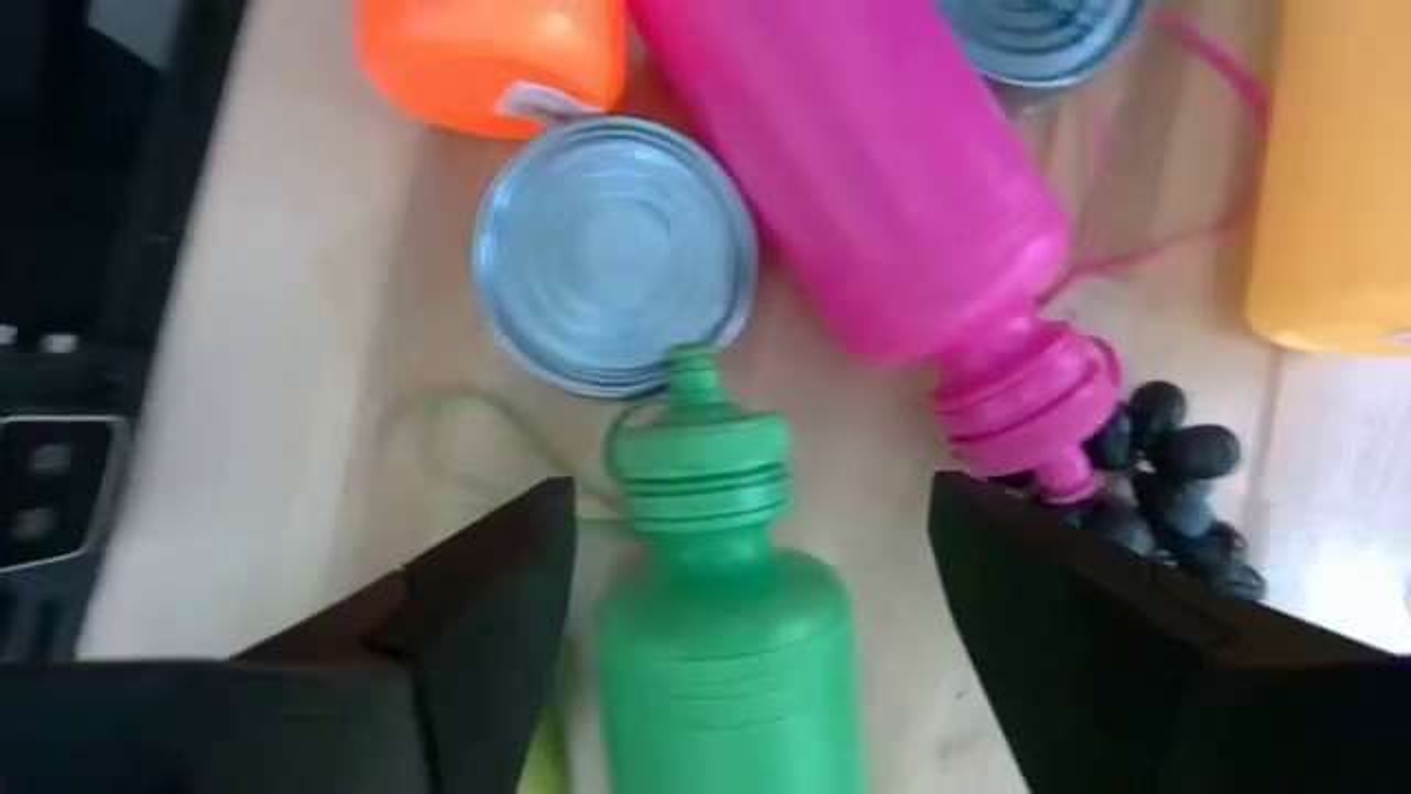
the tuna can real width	3.3 inches.
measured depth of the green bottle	7.1 inches.
